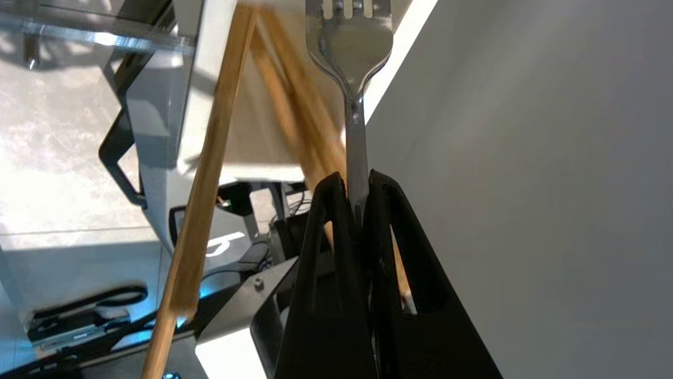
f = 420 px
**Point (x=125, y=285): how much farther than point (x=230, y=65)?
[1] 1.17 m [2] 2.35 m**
1

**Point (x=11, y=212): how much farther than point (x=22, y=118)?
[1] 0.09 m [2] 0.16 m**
2

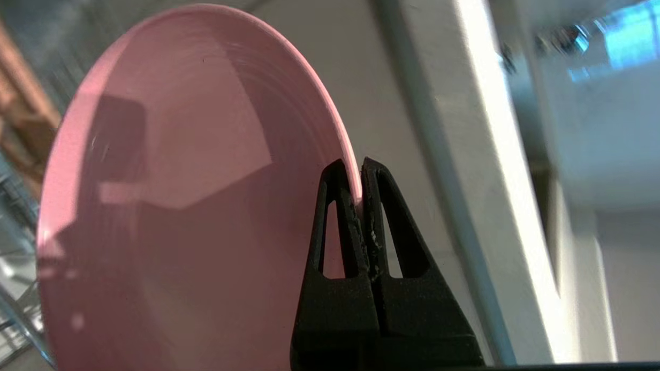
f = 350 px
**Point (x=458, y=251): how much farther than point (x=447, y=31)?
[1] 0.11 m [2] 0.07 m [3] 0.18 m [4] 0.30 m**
1

